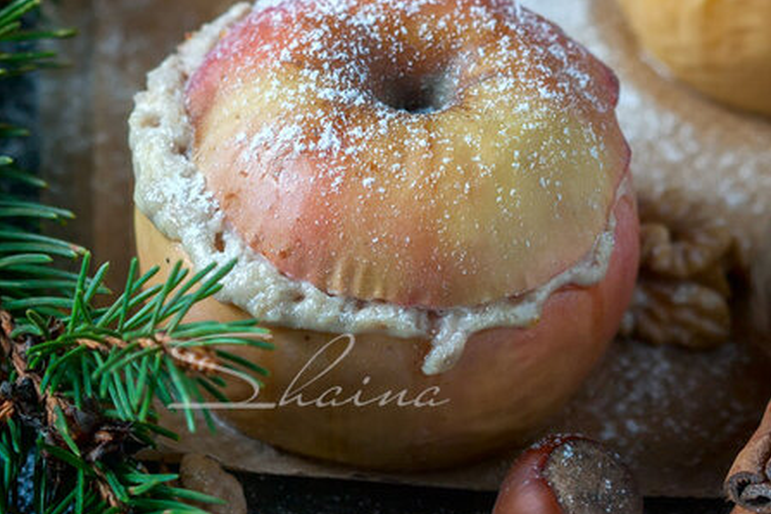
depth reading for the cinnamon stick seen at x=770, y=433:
38 cm
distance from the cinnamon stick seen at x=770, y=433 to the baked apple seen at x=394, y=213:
6 cm
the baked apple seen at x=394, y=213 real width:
8 cm
